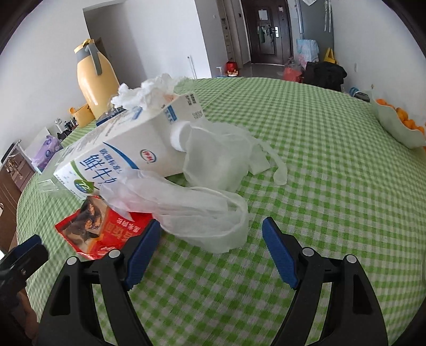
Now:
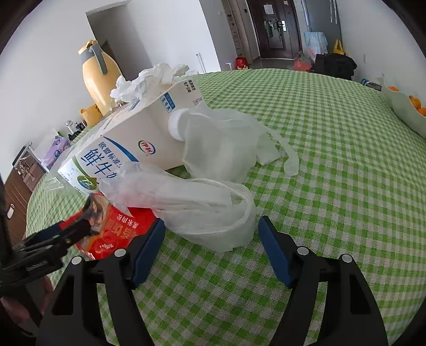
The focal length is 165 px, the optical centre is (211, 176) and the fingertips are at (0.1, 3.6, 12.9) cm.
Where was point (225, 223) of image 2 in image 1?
[223, 228]
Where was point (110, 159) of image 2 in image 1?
[110, 165]
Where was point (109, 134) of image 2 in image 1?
[112, 142]
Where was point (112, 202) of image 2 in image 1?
[112, 206]
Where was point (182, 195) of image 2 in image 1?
[184, 202]
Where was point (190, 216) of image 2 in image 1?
[191, 221]
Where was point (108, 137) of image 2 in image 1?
[110, 144]
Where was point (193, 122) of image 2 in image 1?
[195, 135]
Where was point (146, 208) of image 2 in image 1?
[147, 213]
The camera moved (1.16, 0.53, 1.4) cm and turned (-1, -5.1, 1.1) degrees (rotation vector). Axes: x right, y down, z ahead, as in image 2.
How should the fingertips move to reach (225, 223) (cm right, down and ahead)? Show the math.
Same point in image 1: (223, 228)
Lens distortion: small
Without the rotation = (223, 228) rotated by (1, 5.1, -1.1) degrees = (239, 225)
Shift in x = 239 − 225 = 14 px
Pixels from centre = 239 − 211 = 28 px
Depth = (focal length × move right − pixels from centre × move ahead) / shift = (165 × 1.16 − 28 × 1.4) / 14 = (191.4 − 39.2) / 14 = 152.2 / 14 = 10.9 cm
Right of the camera ≈ 0.9 cm
Down from the camera ≈ 3.3 cm
Offset = (right, down, depth) − fingertips = (0.9, 3.3, 10.9) − (0.1, 3.6, 12.9) = (0.8, -0.3, -2.0) cm
Is that point where the fingertips would close? yes
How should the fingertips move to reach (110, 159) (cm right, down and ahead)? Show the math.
Same point in image 1: (110, 165)
Lens distortion: significant, but it mostly cancels in the depth
Without the rotation = (110, 165) rotated by (1, 5.1, -1.1) degrees = (129, 164)
Shift in x = 129 − 110 = 19 px
Pixels from centre = 129 − 211 = -82 px
Depth = (focal length × move right − pixels from centre × move ahead) / shift = (165 × 1.16 − (-82) × 1.4) / 19 = (191.4 − (-114.8)) / 19 = 306.2 / 19 = 16.1 cm
Right of the camera ≈ -11.6 cm
Down from the camera ≈ -2.0 cm
Offset = (right, down, depth) − fingertips = (-11.6, -2.0, 16.1) − (0.1, 3.6, 12.9) = (-11.7, -5.6, 3.2) cm
Is that point where the fingertips would close? no
